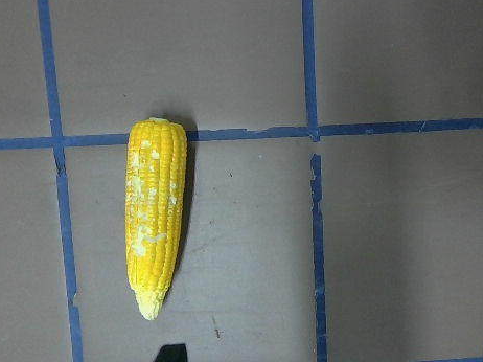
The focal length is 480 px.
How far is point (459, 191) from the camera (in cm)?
46.5
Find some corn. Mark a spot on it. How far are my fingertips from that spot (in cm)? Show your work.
Where the fingertips would meet: at (332, 353), depth: about 16.0 cm
Corn: at (158, 141), depth: about 40.7 cm
Forward = object depth - fingertip depth = 40.7 - 16.0 = 24.7 cm
Right of the fingertips: about -12.7 cm
Down from the fingertips: about -8.9 cm
Distance = sqrt(forward^2 + right^2 + down^2) = sqrt(24.7^2 + (-12.7)^2 + (-8.9)^2) = 29.2 cm
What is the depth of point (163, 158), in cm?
40.9
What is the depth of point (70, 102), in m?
0.447
